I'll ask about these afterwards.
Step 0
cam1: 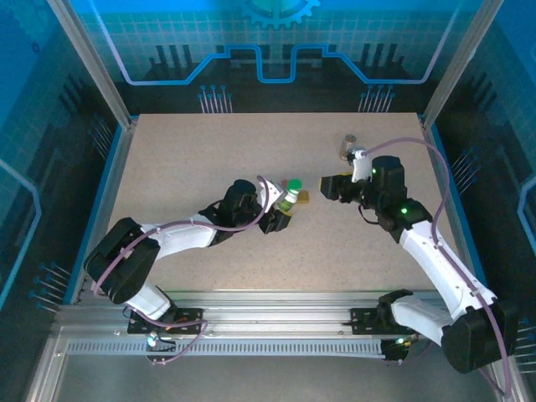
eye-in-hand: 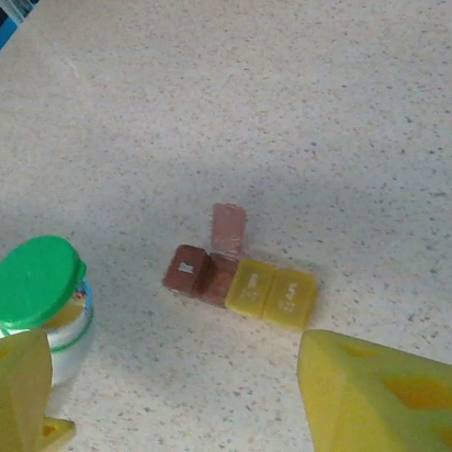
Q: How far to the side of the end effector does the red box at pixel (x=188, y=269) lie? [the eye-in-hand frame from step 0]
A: right: 14 mm
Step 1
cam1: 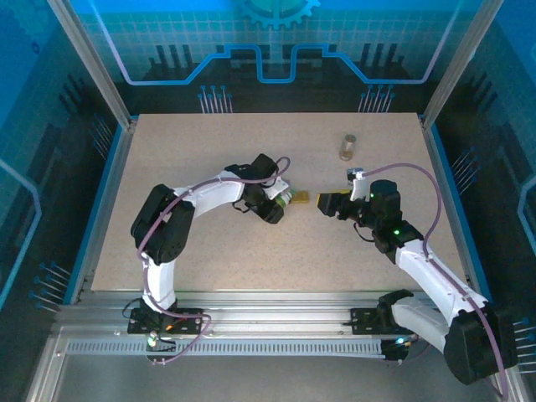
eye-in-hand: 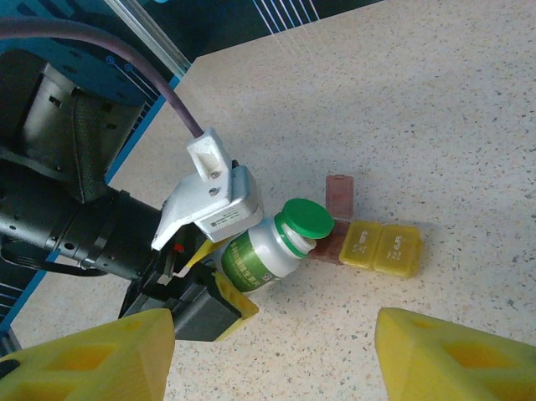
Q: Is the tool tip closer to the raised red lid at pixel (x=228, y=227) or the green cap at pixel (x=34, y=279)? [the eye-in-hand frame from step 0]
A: the green cap
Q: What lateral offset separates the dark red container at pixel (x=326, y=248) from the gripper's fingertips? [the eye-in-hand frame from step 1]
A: right: 50 mm
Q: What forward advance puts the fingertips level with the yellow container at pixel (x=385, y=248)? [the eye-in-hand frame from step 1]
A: about 148 mm
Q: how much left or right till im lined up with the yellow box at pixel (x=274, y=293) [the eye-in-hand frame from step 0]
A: right: 74 mm
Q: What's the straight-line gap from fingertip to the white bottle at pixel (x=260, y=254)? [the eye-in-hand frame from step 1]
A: about 147 mm
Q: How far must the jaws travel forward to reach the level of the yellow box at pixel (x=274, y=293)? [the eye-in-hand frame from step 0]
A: about 174 mm
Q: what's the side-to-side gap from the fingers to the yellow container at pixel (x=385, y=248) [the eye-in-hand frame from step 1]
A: right: 90 mm
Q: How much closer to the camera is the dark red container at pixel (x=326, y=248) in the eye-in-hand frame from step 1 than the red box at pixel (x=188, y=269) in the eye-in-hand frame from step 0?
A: 49 mm
